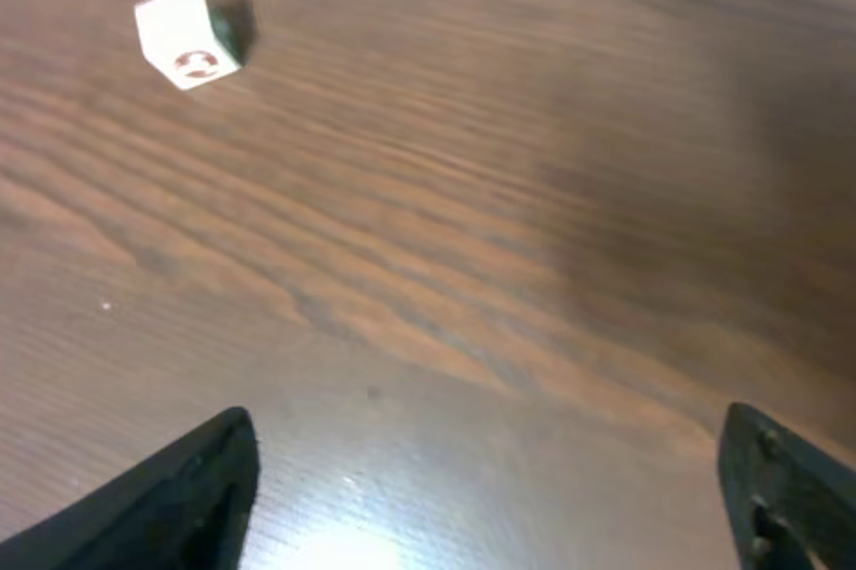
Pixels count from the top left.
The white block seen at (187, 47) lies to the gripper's left.
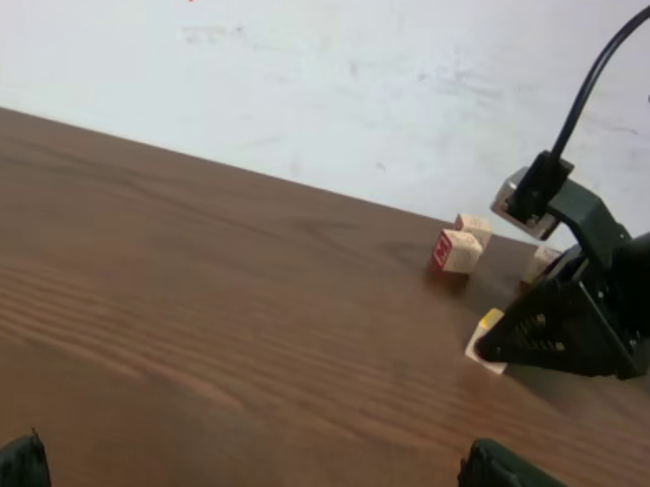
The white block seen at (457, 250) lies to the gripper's right.
